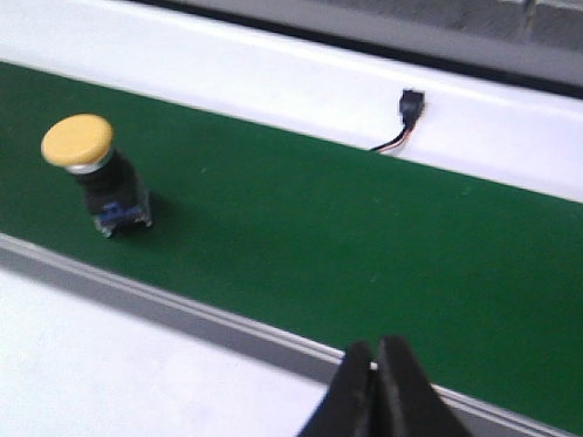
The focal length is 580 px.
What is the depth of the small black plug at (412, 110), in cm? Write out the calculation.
True size ~ 3.5 cm
Edge pixels: (412, 90), (412, 128)
Size in pixels = 128 - 90 = 38 px
Distance = focal length * true size / size in pixels = 580 * 3.5 / 38 = 53.4 cm
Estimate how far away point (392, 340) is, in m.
0.109
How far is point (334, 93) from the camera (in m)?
0.542
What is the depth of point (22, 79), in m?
0.475
